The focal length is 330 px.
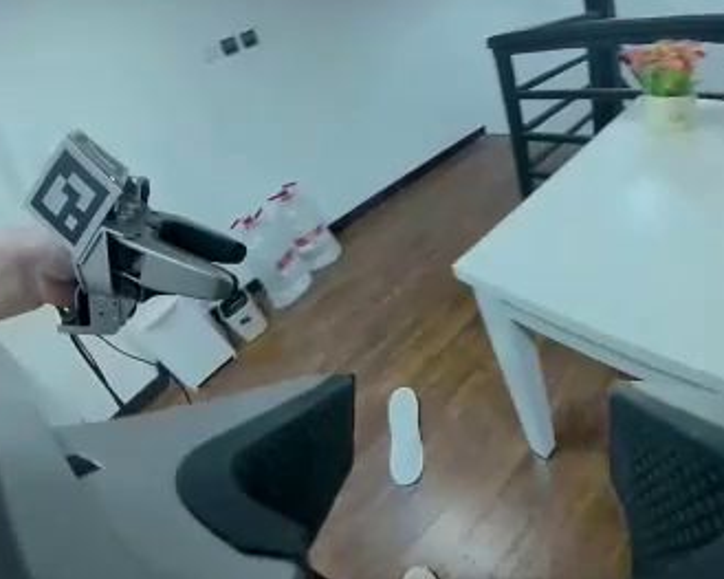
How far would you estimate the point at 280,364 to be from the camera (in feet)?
6.17

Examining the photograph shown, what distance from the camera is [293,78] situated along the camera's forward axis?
2.07m

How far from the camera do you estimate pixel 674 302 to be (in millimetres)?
269

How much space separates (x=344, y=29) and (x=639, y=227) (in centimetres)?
249.7

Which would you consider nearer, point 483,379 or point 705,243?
point 705,243

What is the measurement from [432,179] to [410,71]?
3.131ft

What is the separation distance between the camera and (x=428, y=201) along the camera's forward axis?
2.53 metres

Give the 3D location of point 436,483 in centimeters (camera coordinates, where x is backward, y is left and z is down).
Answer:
(-107.2, -20.6, 65.8)

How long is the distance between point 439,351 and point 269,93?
6.267ft

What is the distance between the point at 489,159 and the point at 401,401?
90.02 inches

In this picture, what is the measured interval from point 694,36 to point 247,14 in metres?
2.39

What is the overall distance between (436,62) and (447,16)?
451mm

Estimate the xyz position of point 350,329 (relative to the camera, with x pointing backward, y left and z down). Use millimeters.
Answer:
(-1837, 60, 207)

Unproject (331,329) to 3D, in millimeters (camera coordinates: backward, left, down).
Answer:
(-1910, 168, 213)

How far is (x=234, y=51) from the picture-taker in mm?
1862

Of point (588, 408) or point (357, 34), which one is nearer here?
point (588, 408)

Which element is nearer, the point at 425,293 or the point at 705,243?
the point at 705,243

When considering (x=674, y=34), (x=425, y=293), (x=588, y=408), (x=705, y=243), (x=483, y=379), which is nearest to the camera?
(x=705, y=243)

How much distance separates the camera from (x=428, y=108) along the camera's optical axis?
256.8 centimetres

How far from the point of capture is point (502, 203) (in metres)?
2.07

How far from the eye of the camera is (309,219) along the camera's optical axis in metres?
2.35

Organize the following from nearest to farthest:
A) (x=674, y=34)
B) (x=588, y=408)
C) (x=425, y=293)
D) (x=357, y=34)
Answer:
(x=674, y=34), (x=588, y=408), (x=425, y=293), (x=357, y=34)

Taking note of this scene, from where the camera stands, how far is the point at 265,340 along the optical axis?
209.1 cm
